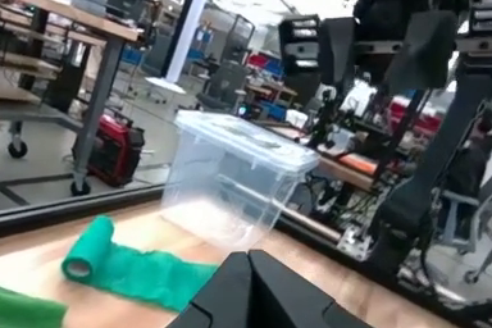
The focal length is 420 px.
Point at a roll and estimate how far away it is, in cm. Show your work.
Location: (83, 263)
Endpoints: (77, 240), (105, 259)
Span in pixels = √((105 − 77)² + (259 − 240)²) = 34 px
Actual span ≈ 3.4 cm
Distance = focal length × actual span ÷ span in pixels = 420 × 3.4 ÷ 34 = 42.0 cm
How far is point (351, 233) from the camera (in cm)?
84.1
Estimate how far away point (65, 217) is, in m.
0.515
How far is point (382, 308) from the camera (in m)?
0.633
